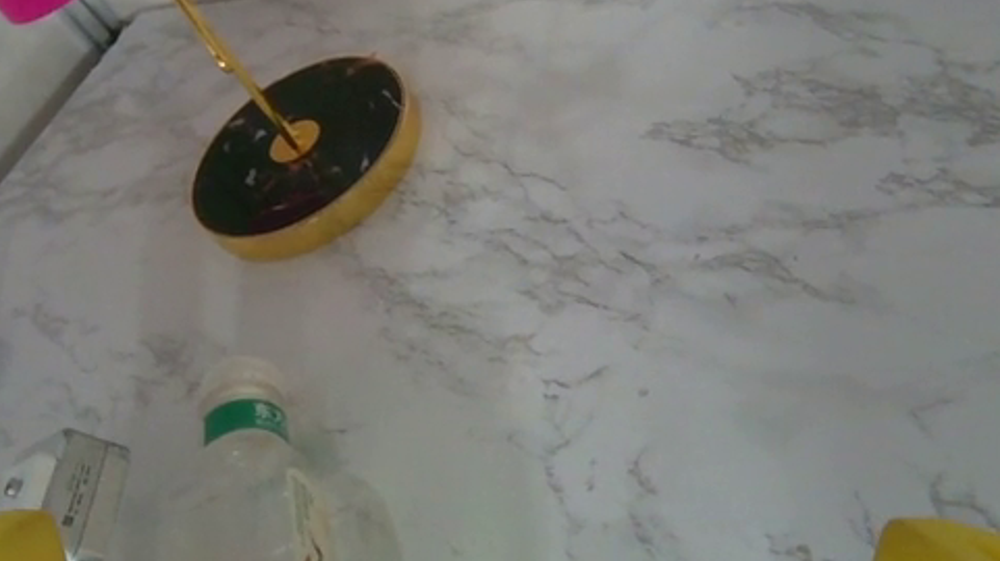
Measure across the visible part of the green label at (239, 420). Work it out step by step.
Real size ≈ 3.5 cm
Endpoints: (203, 422), (284, 418)
Apparent size = sqrt((284 - 203)^2 + (422 - 418)^2) = 81 px
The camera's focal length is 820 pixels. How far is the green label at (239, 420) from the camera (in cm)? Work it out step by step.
Distance from the camera = focal length * real size / apparent size = 820 * 3.5 / 81 = 35.4 cm
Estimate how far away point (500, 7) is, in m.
0.545
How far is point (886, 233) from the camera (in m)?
0.333
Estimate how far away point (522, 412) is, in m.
0.350
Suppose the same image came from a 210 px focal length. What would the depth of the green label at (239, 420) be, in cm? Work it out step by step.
Distance from the camera = focal length * real size / apparent size = 210 * 3.5 / 81 = 9.1 cm
